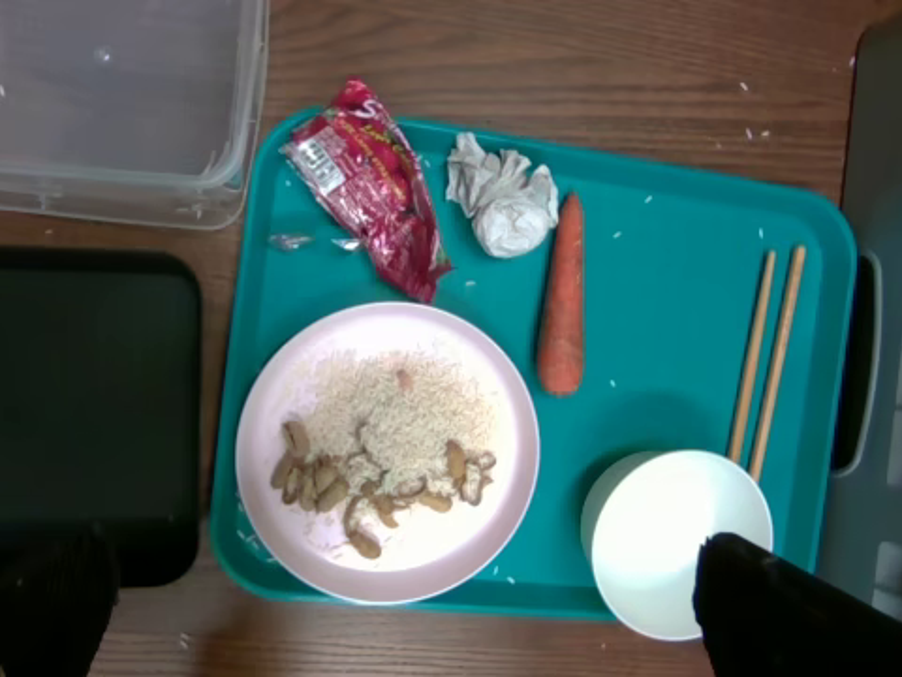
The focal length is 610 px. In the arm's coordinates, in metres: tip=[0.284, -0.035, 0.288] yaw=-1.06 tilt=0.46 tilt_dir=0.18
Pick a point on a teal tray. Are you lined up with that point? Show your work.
Teal tray: pixel (675, 245)
Spot straight below the gripper: (331, 385)
Gap right in the image ≈ 0.232 m
Gap up in the image ≈ 0.093 m
Image right, in the arm's axes = (cos(yaw), sin(yaw)) = (cos(-1.06), sin(-1.06)) = (0.489, -0.872)
Image up, in the arm's axes = (-sin(yaw), cos(yaw)) = (0.872, 0.489)
Move = gap right × image right + gap up × image up = 0.232 × (0.489, -0.872) + 0.093 × (0.872, 0.489) = (0.195, -0.157) m
Target = tip + move = (0.284, -0.035) + (0.195, -0.157) = (0.479, -0.192) m
Length of the move = √(0.195² + (-0.157)²) = 0.250 m
Lined up (within 0.02 m)? 0.250 ≥ 0.02, so no
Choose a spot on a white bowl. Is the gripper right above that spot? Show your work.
White bowl: pixel (675, 497)
Spot straight below the gripper: (331, 385)
Gap right in the image ≈ 0.222 m
Gap up in the image ≈ -0.074 m
Image right, in the arm's axes = (cos(yaw), sin(yaw)) = (cos(-1.06), sin(-1.06)) = (0.489, -0.872)
Image up, in the arm's axes = (-sin(yaw), cos(yaw)) = (0.872, 0.489)
Move = gap right × image right + gap up × image up = 0.222 × (0.489, -0.872) + (-0.074) × (0.872, 0.489) = (0.044, -0.230) m
Target = tip + move = (0.284, -0.035) + (0.044, -0.230) = (0.328, -0.265) m
Length of the move = √(0.044² + (-0.230)²) = 0.234 m
Lined up (within 0.02 m)? 0.234 ≥ 0.02, so no
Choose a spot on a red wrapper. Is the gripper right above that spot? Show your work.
Red wrapper: pixel (350, 153)
Spot straight below the gripper: (331, 385)
Gap right in the image ≈ 0.010 m
Gap up in the image ≈ 0.140 m
Image right, in the arm's axes = (cos(yaw), sin(yaw)) = (cos(-1.06), sin(-1.06)) = (0.489, -0.872)
Image up, in the arm's axes = (-sin(yaw), cos(yaw)) = (0.872, 0.489)
Move = gap right × image right + gap up × image up = 0.010 × (0.489, -0.872) + 0.140 × (0.872, 0.489) = (0.127, 0.060) m
Target = tip + move = (0.284, -0.035) + (0.127, 0.060) = (0.411, 0.025) m
Length of the move = √(0.127² + 0.060²) = 0.140 m
Lined up (within 0.02 m)? 0.140 ≥ 0.02, so no
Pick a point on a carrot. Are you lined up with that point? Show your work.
Carrot: pixel (562, 326)
Spot straight below the gripper: (331, 385)
Gap right in the image ≈ 0.142 m
Gap up in the image ≈ 0.037 m
Image right, in the arm's axes = (cos(yaw), sin(yaw)) = (cos(-1.06), sin(-1.06)) = (0.489, -0.872)
Image up, in the arm's axes = (-sin(yaw), cos(yaw)) = (0.872, 0.489)
Move = gap right × image right + gap up × image up = 0.142 × (0.489, -0.872) + 0.037 × (0.872, 0.489) = (0.102, -0.106) m
Target = tip + move = (0.284, -0.035) + (0.102, -0.106) = (0.386, -0.141) m
Length of the move = √(0.102² + (-0.106)²) = 0.147 m
Lined up (within 0.02 m)? 0.147 ≥ 0.02, so no
